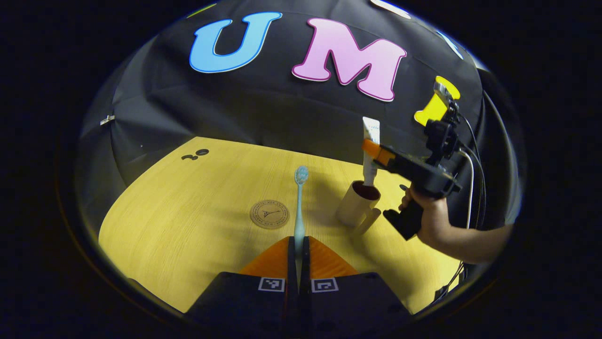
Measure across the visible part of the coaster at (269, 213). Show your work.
Physical size ≈ 8.7 cm
Edges: (249, 214), (289, 214)
Apparent size = 289 - 249 = 40 px
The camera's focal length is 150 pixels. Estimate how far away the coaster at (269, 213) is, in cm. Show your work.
Distance from the camera = focal length × physical size / apparent size = 150 × 8.7 / 40 = 32.6 cm
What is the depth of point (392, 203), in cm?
41.5
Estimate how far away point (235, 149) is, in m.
0.523
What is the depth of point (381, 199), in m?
0.414
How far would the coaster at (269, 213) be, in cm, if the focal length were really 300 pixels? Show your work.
Distance from the camera = focal length × physical size / apparent size = 300 × 8.7 / 40 = 65.2 cm
